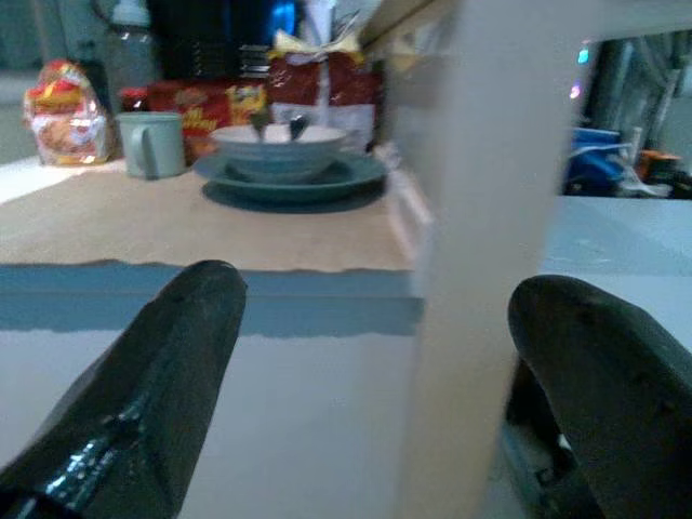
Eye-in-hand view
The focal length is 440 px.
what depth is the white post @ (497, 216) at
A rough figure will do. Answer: about 35 centimeters
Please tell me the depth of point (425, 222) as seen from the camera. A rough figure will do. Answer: about 38 centimeters
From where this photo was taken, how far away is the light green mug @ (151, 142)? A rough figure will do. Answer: about 57 centimeters
